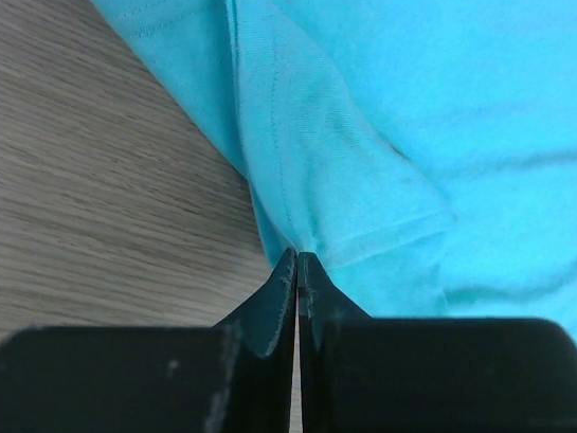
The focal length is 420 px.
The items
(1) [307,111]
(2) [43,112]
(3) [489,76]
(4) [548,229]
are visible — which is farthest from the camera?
(4) [548,229]

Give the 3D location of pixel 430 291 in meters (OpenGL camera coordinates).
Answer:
(0.068, -0.036, -0.195)

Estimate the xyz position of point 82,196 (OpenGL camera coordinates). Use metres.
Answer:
(-0.068, 0.007, -0.139)

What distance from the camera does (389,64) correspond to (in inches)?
6.39

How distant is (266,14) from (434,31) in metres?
0.074

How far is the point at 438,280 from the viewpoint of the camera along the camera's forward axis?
0.647ft

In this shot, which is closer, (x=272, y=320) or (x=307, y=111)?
(x=272, y=320)

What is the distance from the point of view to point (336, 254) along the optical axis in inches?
6.74

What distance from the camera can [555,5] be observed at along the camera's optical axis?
182mm

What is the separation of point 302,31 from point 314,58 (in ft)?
0.033

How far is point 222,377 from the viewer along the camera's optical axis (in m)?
0.033

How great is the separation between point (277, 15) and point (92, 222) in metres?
0.093

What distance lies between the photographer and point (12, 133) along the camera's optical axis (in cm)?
12.8

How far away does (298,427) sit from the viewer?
0.100m

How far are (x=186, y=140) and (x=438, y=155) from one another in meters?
0.108

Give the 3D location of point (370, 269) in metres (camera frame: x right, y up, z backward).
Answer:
(0.036, -0.023, -0.181)

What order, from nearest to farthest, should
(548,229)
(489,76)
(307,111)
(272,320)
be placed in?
(272,320) < (307,111) < (489,76) < (548,229)

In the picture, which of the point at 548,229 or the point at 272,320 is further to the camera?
the point at 548,229

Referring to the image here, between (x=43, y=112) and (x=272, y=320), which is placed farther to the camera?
(x=43, y=112)

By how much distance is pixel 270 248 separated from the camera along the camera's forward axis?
16.4 centimetres

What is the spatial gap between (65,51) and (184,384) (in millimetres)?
128

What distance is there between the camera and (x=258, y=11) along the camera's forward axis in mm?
135

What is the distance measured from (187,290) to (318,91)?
8.9 cm
